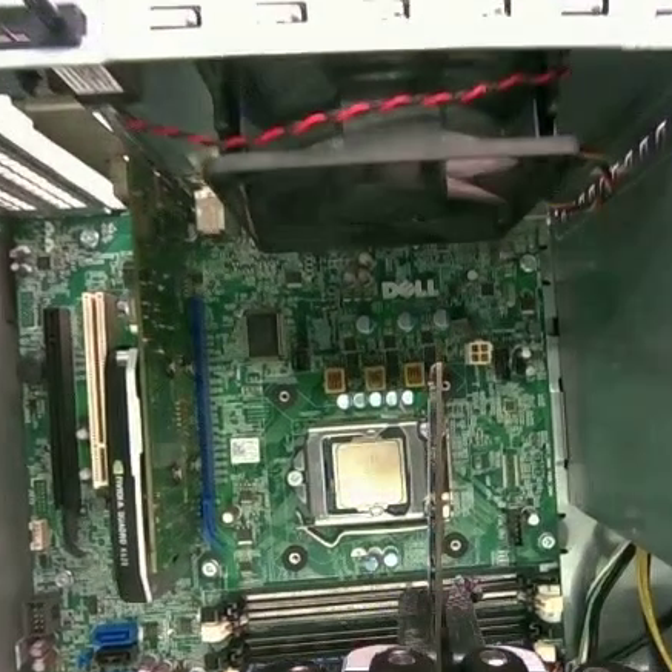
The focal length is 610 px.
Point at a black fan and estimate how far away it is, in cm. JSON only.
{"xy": [371, 160], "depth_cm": 14.3}
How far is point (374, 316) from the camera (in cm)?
28.6
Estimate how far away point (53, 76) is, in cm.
14.2
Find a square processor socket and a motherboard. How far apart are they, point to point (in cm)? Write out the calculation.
Square processor socket: at (363, 469), depth ~ 28.0 cm
Motherboard: at (226, 395), depth ~ 28.3 cm
Difference across the image ~ 7.2 cm
Depth difference = 28.3 - 28.0 = 0.3 cm
Straight-line distance = sqrt(difference across the image**2 + depth difference**2) = sqrt(7.2**2 + 0.3**2) = 7.2 cm
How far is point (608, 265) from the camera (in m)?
0.23
